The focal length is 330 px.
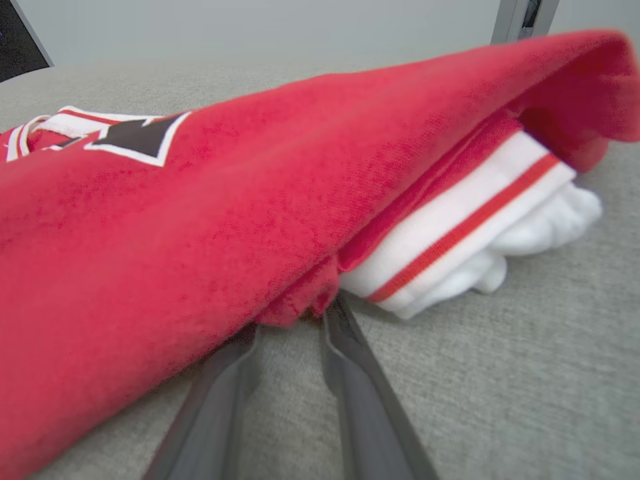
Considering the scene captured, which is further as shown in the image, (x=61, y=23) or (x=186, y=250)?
(x=61, y=23)

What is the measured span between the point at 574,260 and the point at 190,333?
0.113m

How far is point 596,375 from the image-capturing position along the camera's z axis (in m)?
0.082

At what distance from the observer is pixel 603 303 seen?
0.314ft

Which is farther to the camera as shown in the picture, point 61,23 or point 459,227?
point 61,23

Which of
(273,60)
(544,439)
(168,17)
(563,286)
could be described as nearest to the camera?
(544,439)

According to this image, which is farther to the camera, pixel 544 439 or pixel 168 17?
pixel 168 17

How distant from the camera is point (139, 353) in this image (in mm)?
71

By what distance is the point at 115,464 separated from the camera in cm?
7.3

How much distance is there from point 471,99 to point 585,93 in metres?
0.038

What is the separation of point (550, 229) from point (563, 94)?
39 millimetres

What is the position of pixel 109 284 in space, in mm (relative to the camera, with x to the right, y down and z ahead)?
(-55, 11, 80)

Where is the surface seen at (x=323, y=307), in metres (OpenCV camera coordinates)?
(0.001, 0.017, 0.085)

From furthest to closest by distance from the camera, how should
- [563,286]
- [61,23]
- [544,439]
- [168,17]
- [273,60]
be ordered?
[61,23], [168,17], [273,60], [563,286], [544,439]

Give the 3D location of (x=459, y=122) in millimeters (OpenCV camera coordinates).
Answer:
(30, -26, 77)

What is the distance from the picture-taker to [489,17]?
458 mm

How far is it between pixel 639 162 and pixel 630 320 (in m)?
0.082

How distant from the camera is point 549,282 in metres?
0.101

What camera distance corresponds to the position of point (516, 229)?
0.263 ft

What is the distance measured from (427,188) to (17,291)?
0.123 m

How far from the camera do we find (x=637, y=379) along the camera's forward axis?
8.1 centimetres

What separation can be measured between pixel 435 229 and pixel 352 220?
0.83 inches

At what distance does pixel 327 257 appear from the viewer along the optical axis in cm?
7.6
